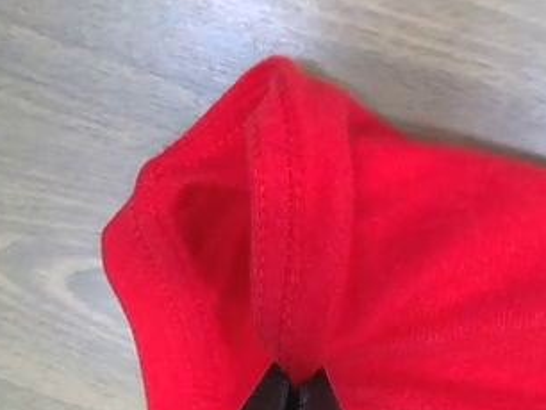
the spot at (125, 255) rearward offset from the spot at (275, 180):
3.4 cm
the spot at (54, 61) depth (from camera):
18.5 cm
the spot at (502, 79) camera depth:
17.2 cm
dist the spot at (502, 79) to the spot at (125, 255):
10.6 cm
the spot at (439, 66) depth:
17.3 cm
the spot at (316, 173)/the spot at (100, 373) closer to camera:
the spot at (316, 173)
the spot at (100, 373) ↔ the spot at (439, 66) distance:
12.6 cm
